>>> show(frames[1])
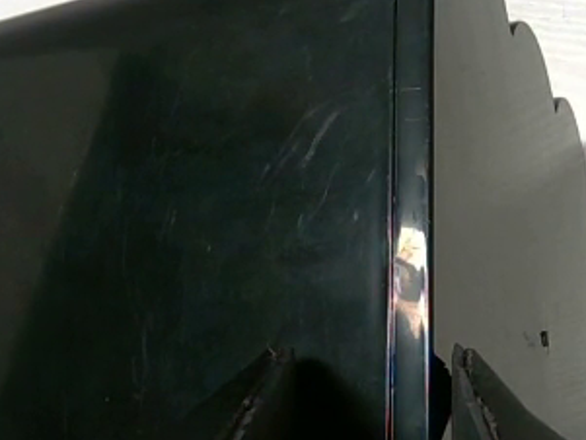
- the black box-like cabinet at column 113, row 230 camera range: 0.176 m
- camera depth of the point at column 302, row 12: 0.162 m
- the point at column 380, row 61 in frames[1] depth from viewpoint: 0.149 m
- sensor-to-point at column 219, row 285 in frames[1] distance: 0.157 m
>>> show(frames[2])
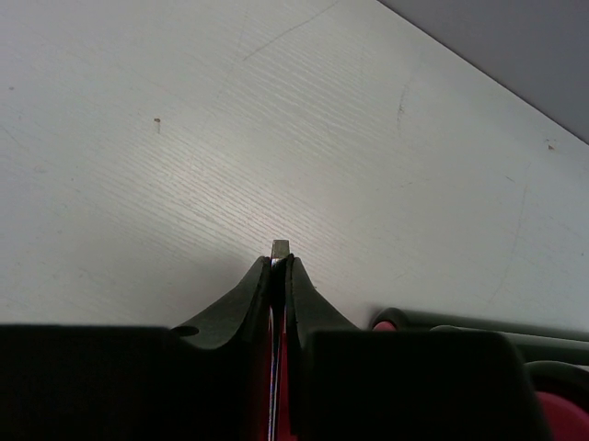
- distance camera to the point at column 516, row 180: 0.281 m
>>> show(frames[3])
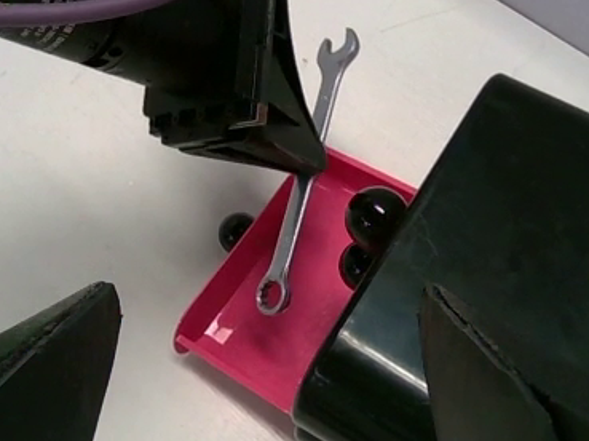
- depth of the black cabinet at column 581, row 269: 0.249 m
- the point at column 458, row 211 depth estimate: 0.263 m
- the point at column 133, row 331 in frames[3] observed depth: 0.432 m
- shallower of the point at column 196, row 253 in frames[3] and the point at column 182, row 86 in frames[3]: the point at column 182, row 86 in frames[3]
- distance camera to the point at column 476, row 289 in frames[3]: 0.248 m
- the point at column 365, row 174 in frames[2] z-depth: 0.258 m
